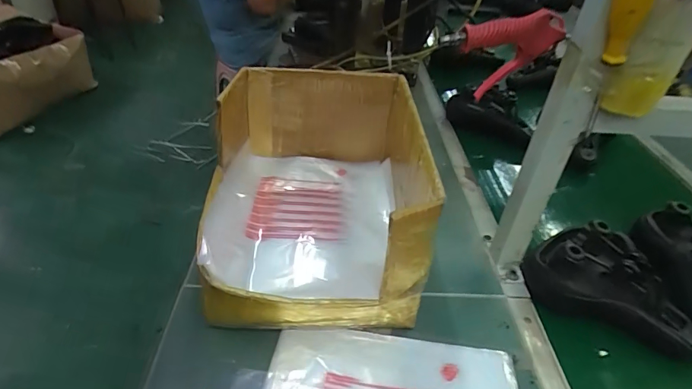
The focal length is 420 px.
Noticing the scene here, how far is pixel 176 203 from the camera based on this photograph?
68.14 inches

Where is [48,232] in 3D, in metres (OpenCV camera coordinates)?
(-1.138, 0.147, 1.614)

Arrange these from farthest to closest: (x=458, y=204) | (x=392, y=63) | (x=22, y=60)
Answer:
(x=22, y=60) → (x=392, y=63) → (x=458, y=204)

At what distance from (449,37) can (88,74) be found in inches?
79.68

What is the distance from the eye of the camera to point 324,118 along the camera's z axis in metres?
0.83

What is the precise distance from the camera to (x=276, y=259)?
653mm

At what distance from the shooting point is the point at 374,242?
70.3cm

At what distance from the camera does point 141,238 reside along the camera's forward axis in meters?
1.63

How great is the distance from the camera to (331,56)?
1132mm

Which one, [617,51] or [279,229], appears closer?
[617,51]

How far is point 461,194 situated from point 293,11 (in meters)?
0.82

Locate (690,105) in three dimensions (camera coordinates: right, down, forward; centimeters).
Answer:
(42.1, -10.9, 51.6)

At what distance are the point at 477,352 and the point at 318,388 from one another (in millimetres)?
222

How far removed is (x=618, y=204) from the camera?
101.7cm

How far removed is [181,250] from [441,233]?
3.642 ft

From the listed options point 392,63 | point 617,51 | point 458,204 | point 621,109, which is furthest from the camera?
point 392,63

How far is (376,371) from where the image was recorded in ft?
1.82

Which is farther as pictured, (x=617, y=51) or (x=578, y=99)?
(x=578, y=99)

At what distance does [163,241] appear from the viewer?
1.61 m

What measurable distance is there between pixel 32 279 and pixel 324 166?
1.29 metres

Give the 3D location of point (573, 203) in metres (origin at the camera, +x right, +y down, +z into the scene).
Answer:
(0.562, 0.022, 1.042)

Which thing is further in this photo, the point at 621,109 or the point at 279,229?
the point at 279,229

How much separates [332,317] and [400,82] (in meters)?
0.43
